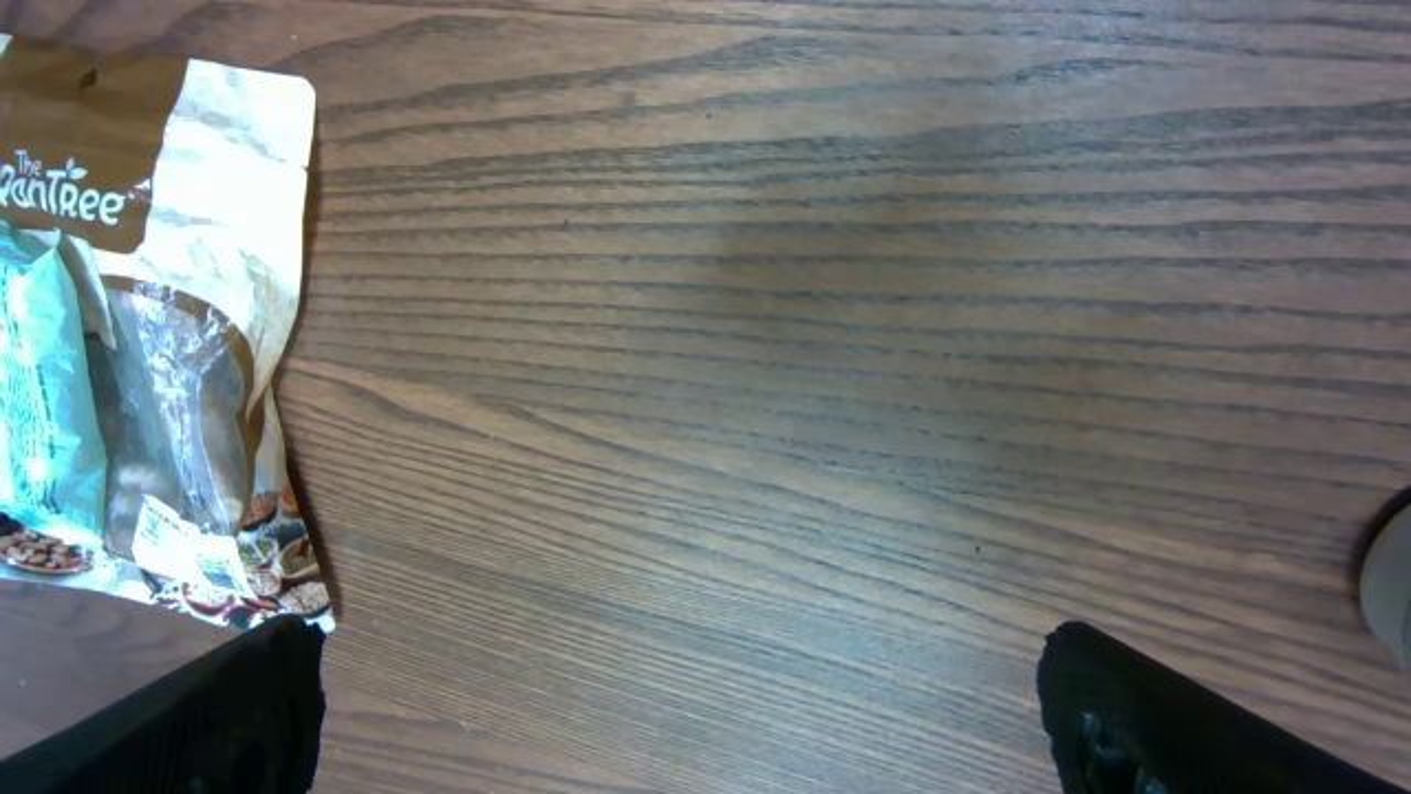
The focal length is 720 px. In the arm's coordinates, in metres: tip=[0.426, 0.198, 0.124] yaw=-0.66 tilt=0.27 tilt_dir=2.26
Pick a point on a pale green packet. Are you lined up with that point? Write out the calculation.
Pale green packet: at (51, 440)
Where the gripper would land: (815, 361)
Error right in the picture ≈ -0.271 m
Error up in the picture ≈ -0.043 m
Picture right, in the arm's axes = (cos(yaw), sin(yaw)) = (cos(-0.66), sin(-0.66)) = (0.790, -0.613)
Picture up, in the arm's axes = (-sin(yaw), cos(yaw)) = (0.613, 0.790)
Move = error right × picture right + error up × picture up = -0.271 × (0.790, -0.613) + (-0.043) × (0.613, 0.790) = (-0.240, 0.132) m
New position = tip + move = (0.426, 0.198) + (-0.240, 0.132) = (0.186, 0.330) m
Length of the move = √((-0.240)² + 0.132²) = 0.274 m
Lined up (within 0.02 m)? 0.274 ≥ 0.02, so no
